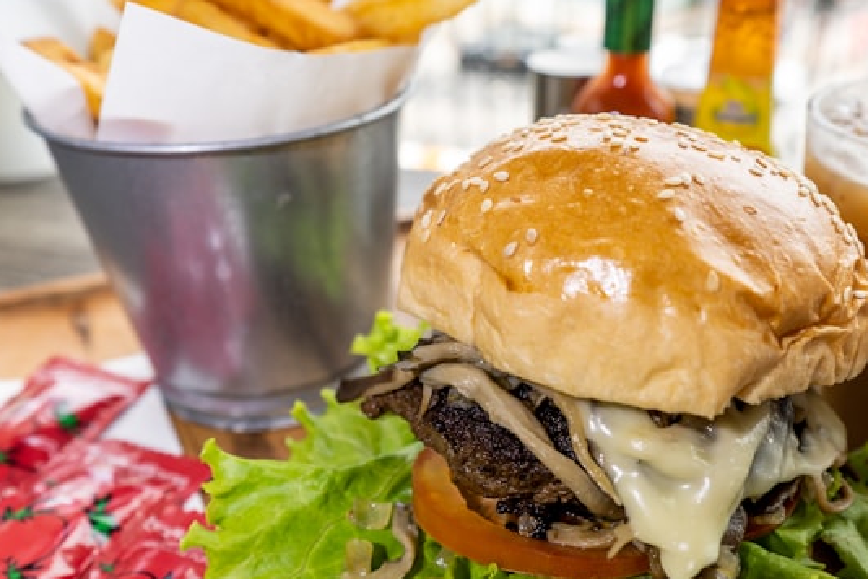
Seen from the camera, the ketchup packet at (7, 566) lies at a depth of 25.5 cm.
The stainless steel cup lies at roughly 29.3 cm from the camera.
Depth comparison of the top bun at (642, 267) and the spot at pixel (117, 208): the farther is the spot at pixel (117, 208).
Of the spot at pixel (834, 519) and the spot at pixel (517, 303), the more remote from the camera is the spot at pixel (834, 519).
